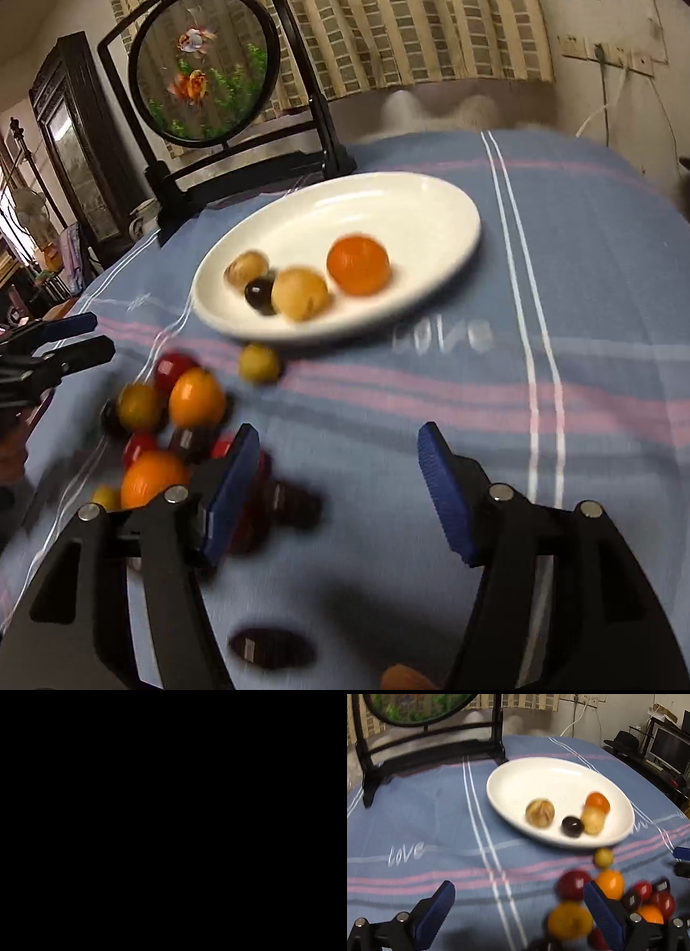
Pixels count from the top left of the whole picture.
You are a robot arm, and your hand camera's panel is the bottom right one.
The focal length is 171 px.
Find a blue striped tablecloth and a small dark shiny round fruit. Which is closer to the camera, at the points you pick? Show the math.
Blue striped tablecloth: pixel (421, 813), depth ≈ 24.8 cm
Small dark shiny round fruit: pixel (572, 826), depth ≈ 21.1 cm
Depths: 21.1 < 24.8
Closer: small dark shiny round fruit
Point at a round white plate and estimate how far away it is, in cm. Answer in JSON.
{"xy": [518, 774], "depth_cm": 32.3}
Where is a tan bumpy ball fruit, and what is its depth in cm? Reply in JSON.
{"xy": [540, 812], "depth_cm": 21.8}
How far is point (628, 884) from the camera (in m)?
0.182
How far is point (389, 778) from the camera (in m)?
0.333
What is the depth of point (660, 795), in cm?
36.3
